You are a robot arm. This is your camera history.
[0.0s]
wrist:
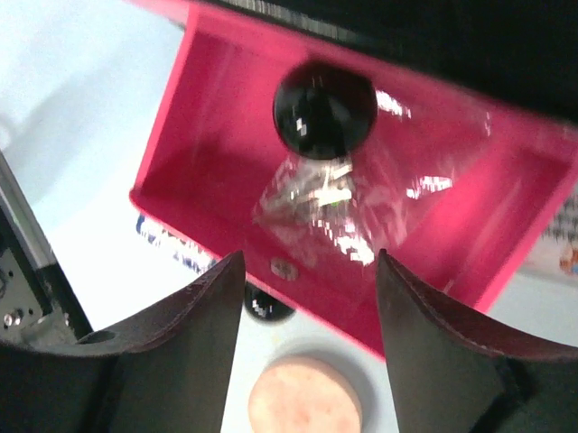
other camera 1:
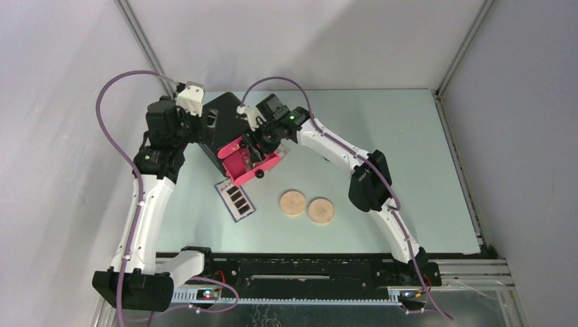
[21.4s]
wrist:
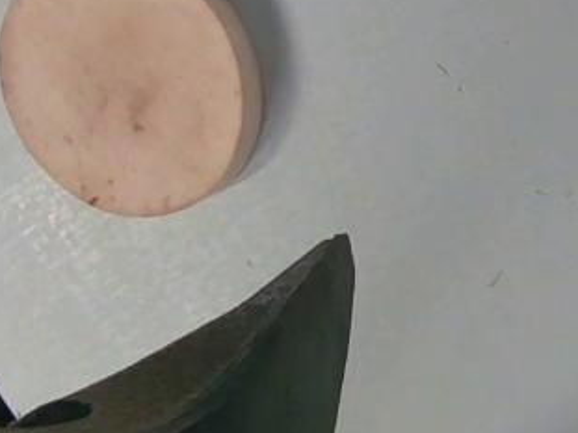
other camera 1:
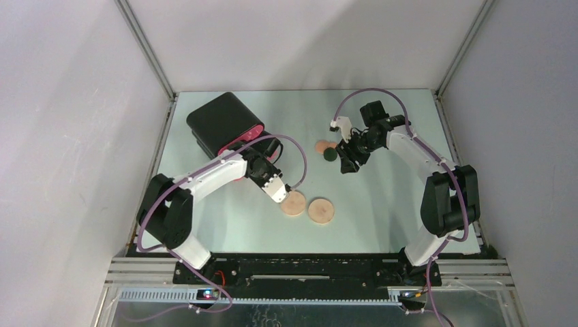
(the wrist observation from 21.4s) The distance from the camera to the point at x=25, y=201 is 12.8 inches.
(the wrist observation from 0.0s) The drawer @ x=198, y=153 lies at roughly 8.4 inches from the camera.
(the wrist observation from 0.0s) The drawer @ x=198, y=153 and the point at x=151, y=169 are 1.0 inches apart.
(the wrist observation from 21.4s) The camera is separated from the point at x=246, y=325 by 4.1 inches.
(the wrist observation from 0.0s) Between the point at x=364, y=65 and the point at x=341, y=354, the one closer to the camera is the point at x=364, y=65.
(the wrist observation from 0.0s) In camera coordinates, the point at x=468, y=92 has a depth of 2.9 inches.
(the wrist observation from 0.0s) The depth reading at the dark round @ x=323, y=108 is 4.1 inches.
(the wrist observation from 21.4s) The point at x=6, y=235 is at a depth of 13.1 inches.
